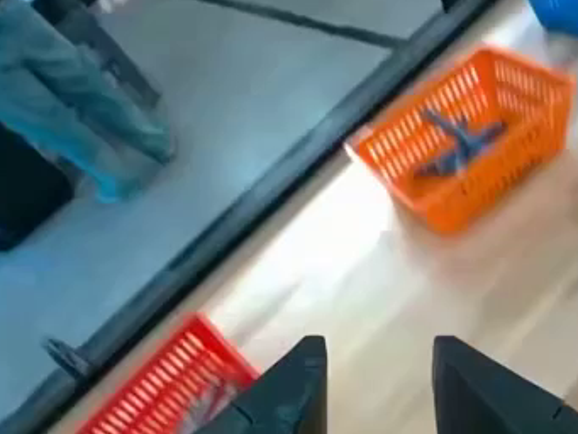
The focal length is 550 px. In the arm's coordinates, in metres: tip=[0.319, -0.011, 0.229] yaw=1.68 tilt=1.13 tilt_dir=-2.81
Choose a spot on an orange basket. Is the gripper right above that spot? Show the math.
Orange basket: pixel (495, 89)
Going straight down, the gripper lands: below the image
Error right in the image ≈ 0.051 m
Error up in the image ≈ 0.380 m
Image right, in the arm's axes = (cos(yaw), sin(yaw)) = (cos(1.68), sin(1.68)) = (-0.109, 0.994)
Image up, in the arm's axes = (-sin(yaw), cos(yaw)) = (-0.994, -0.109)
Move = error right * image right + error up * image up = 0.051 * (-0.109, 0.994) + 0.380 * (-0.994, -0.109) = (-0.383, 0.009) m
Target = tip + move = (0.319, -0.011) + (-0.383, 0.009) = (-0.064, -0.002) m
Distance to move = sqrt((-0.383)^2 + 0.009^2) = 0.383 m
Lined up (within 0.02 m)? 0.383 >= 0.02, so no
